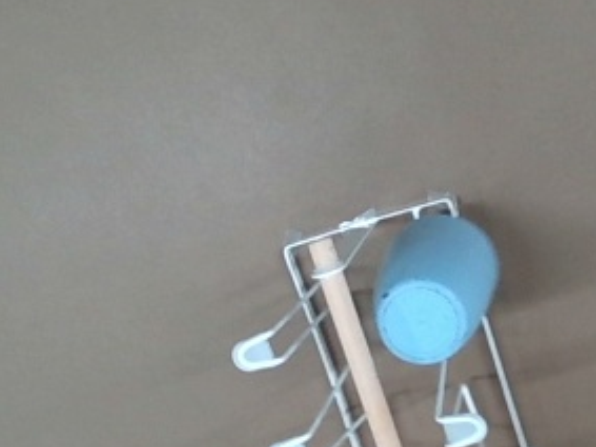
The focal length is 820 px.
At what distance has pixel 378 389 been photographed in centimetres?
45.7

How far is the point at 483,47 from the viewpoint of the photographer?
0.59 metres

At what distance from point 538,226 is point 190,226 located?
267mm

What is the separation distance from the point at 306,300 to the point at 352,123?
139 mm

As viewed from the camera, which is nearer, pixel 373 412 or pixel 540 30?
pixel 373 412

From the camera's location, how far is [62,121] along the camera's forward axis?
66.4cm

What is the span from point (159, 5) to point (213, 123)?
0.302 feet

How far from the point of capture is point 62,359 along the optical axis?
0.69 m

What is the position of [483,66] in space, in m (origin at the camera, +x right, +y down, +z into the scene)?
(0.134, -0.112, 0.588)

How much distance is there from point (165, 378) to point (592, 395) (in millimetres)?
344

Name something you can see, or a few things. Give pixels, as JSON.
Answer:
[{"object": "cup holder", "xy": [321, 317]}]

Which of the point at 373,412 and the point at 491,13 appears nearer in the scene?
the point at 373,412

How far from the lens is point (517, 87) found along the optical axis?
0.58 m

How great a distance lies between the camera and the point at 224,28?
2.054 ft

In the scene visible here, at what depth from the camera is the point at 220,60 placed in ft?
2.07

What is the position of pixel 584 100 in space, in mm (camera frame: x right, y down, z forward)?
(205, -89, 575)

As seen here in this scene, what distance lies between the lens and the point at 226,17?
2.049ft

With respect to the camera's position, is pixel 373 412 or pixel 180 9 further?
pixel 180 9
